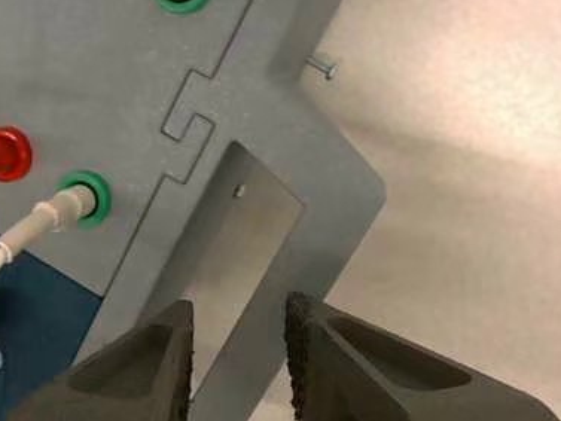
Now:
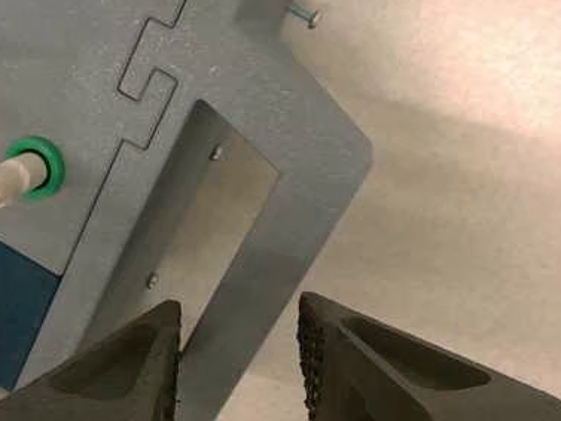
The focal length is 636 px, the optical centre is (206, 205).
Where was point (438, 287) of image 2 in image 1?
[444, 320]
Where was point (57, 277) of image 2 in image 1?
[99, 298]
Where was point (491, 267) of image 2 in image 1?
[495, 301]
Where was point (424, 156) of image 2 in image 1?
[431, 197]
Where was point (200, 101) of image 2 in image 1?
[234, 142]
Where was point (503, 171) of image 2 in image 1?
[505, 212]
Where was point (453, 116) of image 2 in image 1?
[457, 161]
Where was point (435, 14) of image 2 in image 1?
[440, 68]
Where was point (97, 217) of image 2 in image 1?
[138, 244]
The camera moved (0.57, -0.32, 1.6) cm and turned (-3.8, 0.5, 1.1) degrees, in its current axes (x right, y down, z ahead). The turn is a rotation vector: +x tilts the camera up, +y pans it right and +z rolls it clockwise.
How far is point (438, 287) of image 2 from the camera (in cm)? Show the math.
Same point in image 1: (444, 320)
Lens distortion: small
Corrected for the turn = (444, 320) rotated by (3.8, -0.5, -1.1) degrees = (437, 272)
Shift in y = 272 - 287 = -15 px
Pixels from centre = 272 - 205 = 67 px
Depth = (focal length * move down - pixels from centre * move ahead) / shift = (636 * (-0.32) - 67 * 1.6) / (-15) = (-203.52 - 107.2) / (-15) = -310.72 / (-15) = 20.7 cm
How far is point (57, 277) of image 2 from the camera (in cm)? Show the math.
Same point in image 1: (99, 298)
Lens distortion: small
Corrected for the turn = (99, 298) rotated by (3.8, -0.5, -1.1) degrees = (96, 257)
Shift in x = 96 - 57 = 39 px
Pixels from centre = 96 - 206 = -110 px
Depth = (focal length * move right - pixels from centre * move ahead) / shift = (636 * 0.57 - (-110) * 1.6) / 39 = (362.52 - (-176)) / 39 = 538.52 / 39 = 13.8 cm
